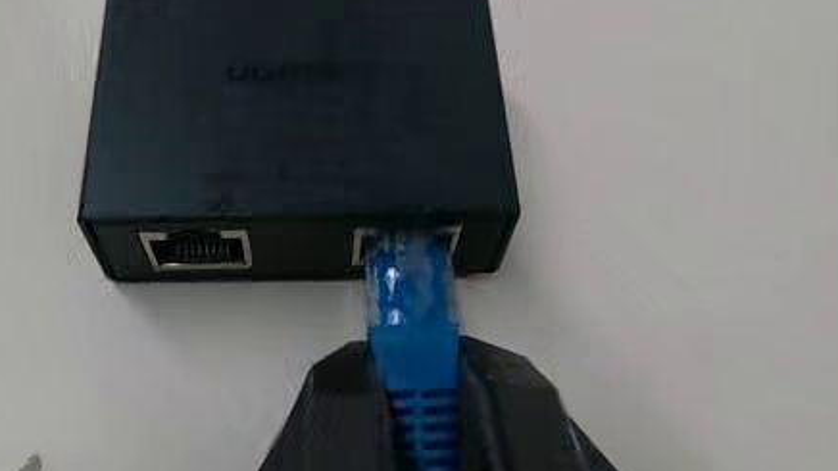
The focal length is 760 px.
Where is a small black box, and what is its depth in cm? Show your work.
Location: (291, 104)
Edge pixels: (92, 119), (503, 116)
Span in the image = √((503 - 92)² + (119 - 116)²) = 411 px
Real span ≈ 5.4 cm
Depth = focal length · real span / span in the image = 760 · 5.4 / 411 = 10.0 cm
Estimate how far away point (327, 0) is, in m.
0.105
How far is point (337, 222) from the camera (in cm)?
9.7
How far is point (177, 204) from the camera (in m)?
0.095
